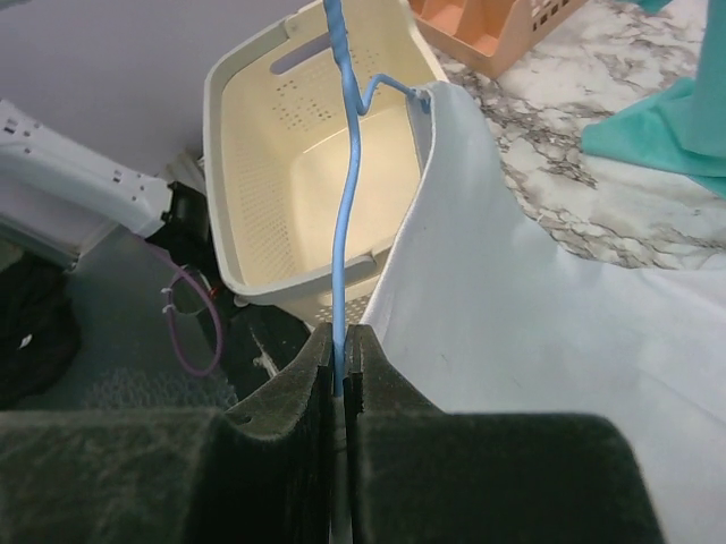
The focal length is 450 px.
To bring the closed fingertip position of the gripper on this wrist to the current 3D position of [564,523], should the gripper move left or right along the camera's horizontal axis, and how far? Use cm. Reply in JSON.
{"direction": "right", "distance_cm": 2.0}

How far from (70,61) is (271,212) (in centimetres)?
38.9

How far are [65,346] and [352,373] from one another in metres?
0.77

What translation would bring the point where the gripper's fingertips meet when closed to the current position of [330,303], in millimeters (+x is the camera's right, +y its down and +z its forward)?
(-26, 9, 278)

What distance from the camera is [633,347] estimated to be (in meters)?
0.43

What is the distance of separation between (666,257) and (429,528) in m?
0.54

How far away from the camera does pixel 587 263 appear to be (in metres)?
0.47

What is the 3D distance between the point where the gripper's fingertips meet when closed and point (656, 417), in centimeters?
38.4

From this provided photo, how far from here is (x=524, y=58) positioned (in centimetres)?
64.4

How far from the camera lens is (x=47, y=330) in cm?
69.6

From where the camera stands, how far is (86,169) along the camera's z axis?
47.9 centimetres

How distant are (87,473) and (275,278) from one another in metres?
0.47

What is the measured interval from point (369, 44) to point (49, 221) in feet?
2.08

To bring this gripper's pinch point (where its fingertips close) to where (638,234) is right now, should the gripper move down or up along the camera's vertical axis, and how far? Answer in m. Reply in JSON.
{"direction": "up", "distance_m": 0.062}

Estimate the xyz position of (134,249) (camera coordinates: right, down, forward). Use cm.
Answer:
(-41.0, -4.3, 78.8)

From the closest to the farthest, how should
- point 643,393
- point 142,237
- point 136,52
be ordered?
point 643,393 → point 142,237 → point 136,52

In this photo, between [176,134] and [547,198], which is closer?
[547,198]

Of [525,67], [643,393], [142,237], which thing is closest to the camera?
[643,393]

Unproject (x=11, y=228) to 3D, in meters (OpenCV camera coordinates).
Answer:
(-0.595, -0.077, 0.743)

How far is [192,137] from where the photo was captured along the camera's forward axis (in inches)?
32.72

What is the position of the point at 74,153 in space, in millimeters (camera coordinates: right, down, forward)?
(-312, -129, 474)

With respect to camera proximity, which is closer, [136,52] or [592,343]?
[592,343]

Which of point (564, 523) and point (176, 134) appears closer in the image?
point (564, 523)

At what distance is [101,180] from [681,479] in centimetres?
63.6

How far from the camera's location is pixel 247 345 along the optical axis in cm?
60.8

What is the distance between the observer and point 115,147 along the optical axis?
0.77 metres

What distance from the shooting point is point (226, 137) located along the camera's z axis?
544mm
